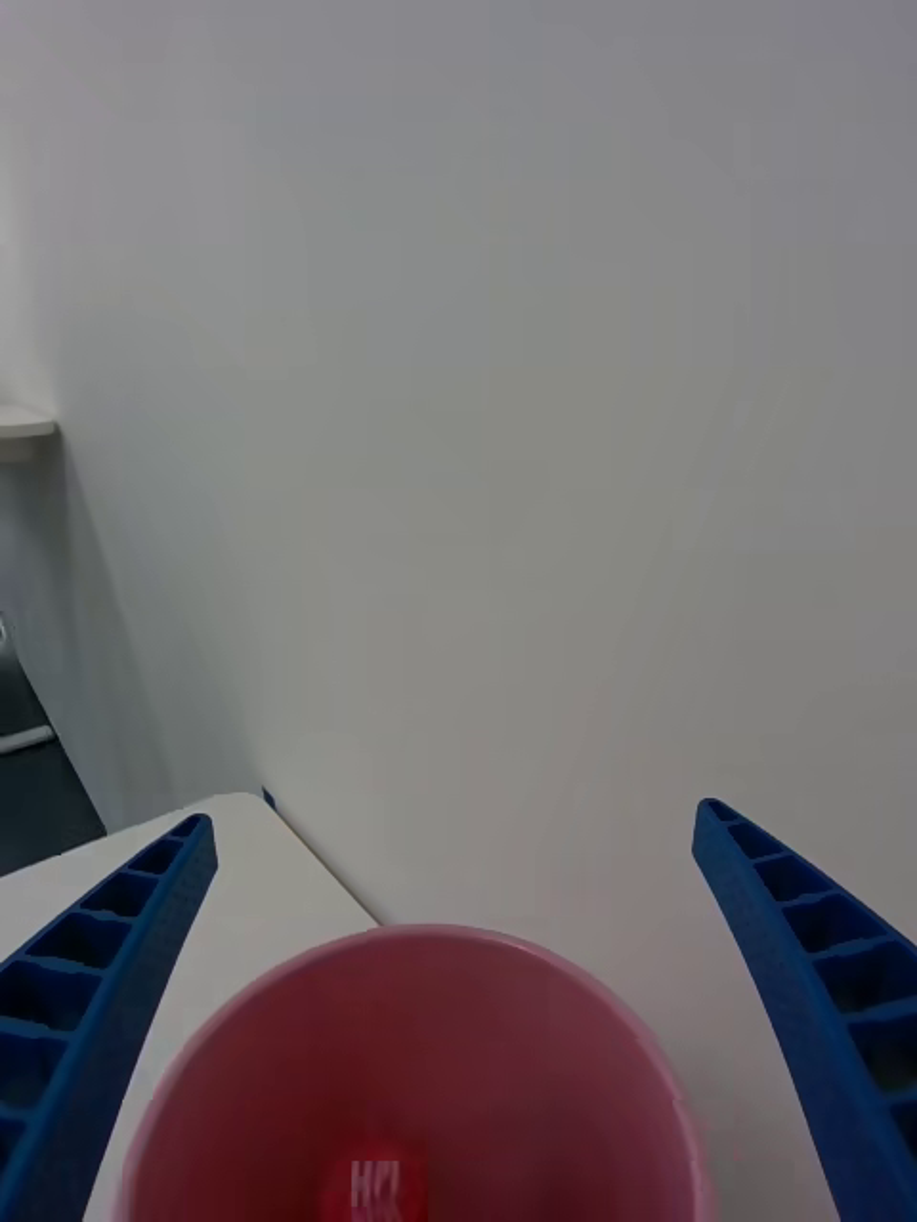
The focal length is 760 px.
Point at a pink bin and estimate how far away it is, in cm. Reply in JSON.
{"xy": [507, 1079], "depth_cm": 29.2}
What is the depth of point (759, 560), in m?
0.290
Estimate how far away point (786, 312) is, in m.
0.260
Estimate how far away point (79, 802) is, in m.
2.081
